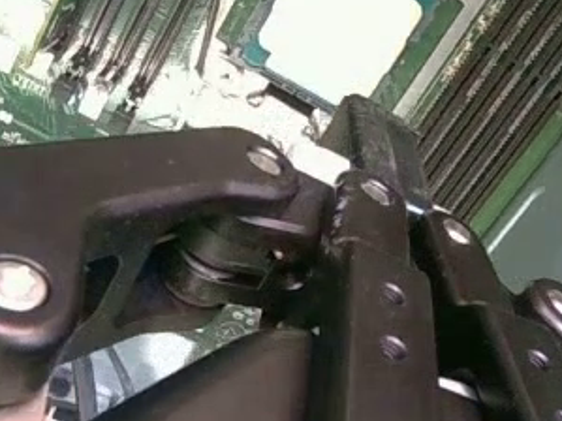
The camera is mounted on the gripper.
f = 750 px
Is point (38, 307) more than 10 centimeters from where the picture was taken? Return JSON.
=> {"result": false}
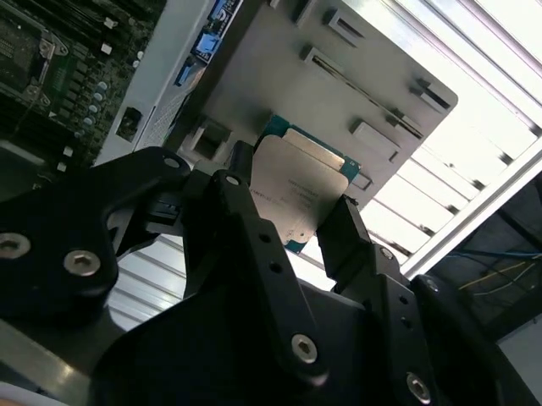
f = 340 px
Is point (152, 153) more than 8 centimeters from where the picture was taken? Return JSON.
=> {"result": true}
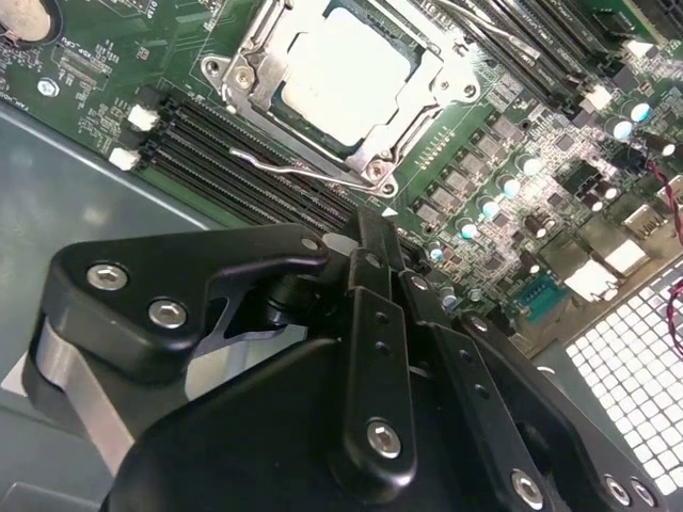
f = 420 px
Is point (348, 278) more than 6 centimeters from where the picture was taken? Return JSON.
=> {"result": true}
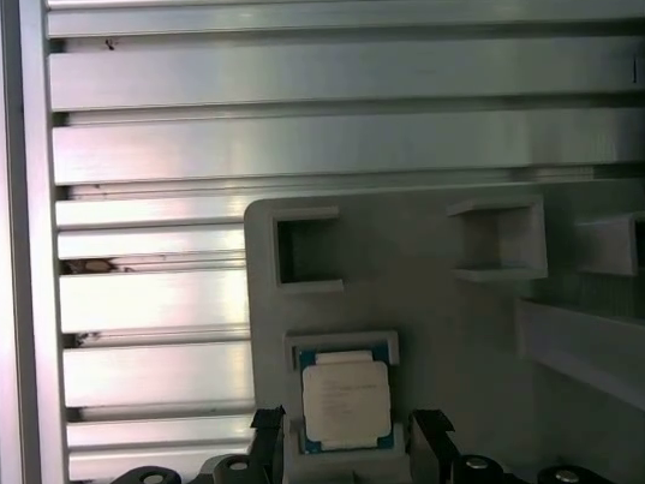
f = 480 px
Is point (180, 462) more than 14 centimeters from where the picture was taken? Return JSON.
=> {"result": true}
